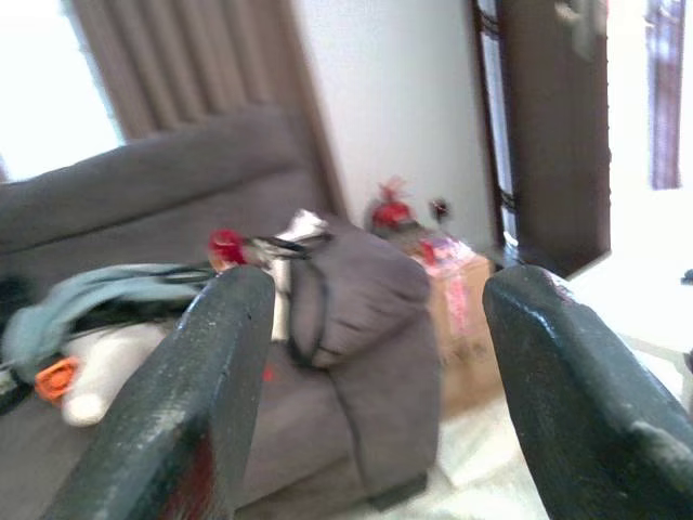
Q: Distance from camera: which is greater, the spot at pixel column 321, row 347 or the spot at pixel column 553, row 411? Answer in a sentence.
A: Of the spot at pixel column 321, row 347 and the spot at pixel column 553, row 411, the one sitting further away is the spot at pixel column 321, row 347.
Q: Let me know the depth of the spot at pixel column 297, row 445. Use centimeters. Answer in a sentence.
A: The distance between the lens and the spot at pixel column 297, row 445 is 79.3 centimeters.
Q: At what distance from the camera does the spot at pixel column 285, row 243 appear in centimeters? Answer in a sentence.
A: The depth of the spot at pixel column 285, row 243 is 106.1 centimeters.
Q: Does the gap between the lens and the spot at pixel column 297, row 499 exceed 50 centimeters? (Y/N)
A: Y
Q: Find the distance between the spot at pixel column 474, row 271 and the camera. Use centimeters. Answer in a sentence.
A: From the lens, the spot at pixel column 474, row 271 is about 107.1 centimeters away.
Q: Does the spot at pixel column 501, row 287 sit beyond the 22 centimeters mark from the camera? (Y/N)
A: N
